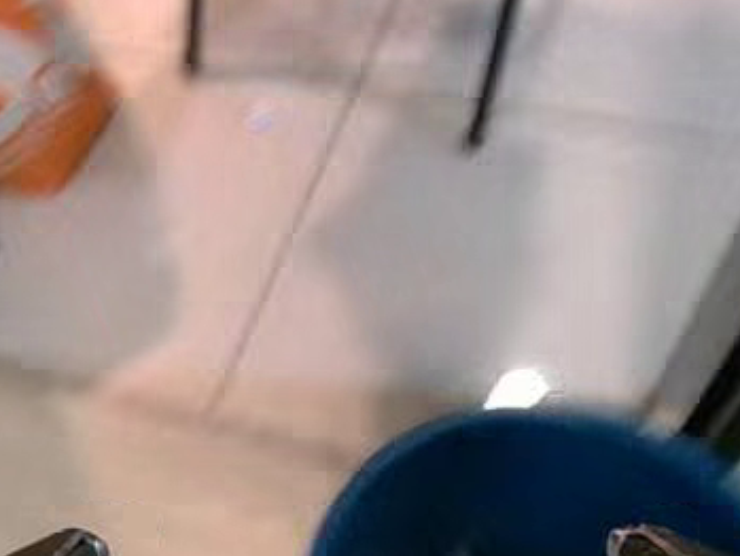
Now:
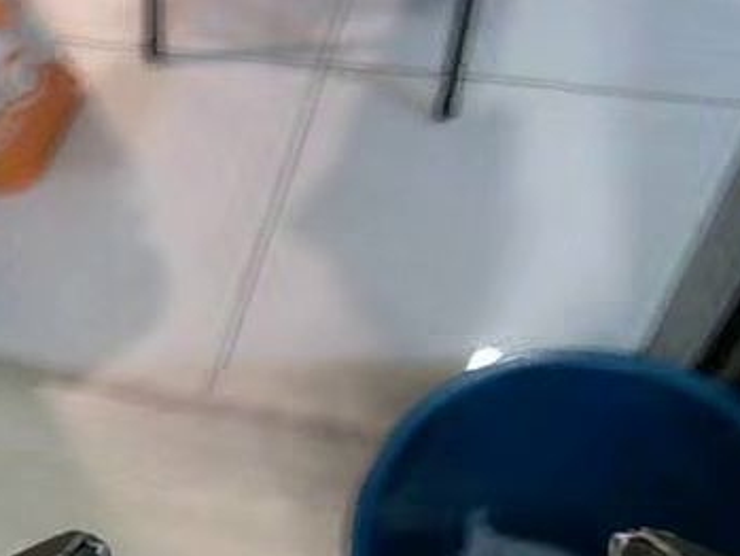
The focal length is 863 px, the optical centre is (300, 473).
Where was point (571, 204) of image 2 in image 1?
[591, 242]
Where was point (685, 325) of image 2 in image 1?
[684, 377]
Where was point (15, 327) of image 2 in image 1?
[31, 331]
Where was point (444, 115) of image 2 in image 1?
[470, 143]
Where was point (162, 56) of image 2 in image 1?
[198, 72]
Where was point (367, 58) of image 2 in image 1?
[399, 83]
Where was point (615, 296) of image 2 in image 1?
[628, 338]
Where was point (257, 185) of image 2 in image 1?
[279, 204]
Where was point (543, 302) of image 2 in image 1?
[554, 339]
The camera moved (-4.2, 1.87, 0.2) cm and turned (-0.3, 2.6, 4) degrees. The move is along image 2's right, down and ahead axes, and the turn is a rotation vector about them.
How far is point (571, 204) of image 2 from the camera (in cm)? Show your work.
In image 1: (591, 242)
Lens distortion: small
Without the rotation = (591, 242) rotated by (0.3, -2.6, -4) degrees = (532, 222)
Shift in x = 532 - 571 = -39 px
Pixels from centre = 532 - 300 = 232 px
Depth = (focal length * move right - pixels from centre * move ahead) / shift = (863 * (-4.2) - 232 * 0.2) / (-39) = (-3624.6 - 46.4) / (-39) = -3671 / (-39) = 94.1 cm
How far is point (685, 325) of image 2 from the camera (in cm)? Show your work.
In image 1: (684, 377)
Lens distortion: small
Without the rotation = (684, 377) rotated by (0.3, -2.6, -4) degrees = (631, 350)
Shift in x = 631 - 685 = -54 px
Pixels from centre = 631 - 300 = 331 px
Depth = (focal length * move right - pixels from centre * move ahead) / shift = (863 * (-4.2) - 331 * 0.2) / (-54) = (-3624.6 - 66.2) / (-54) = -3690.8 / (-54) = 68.3 cm
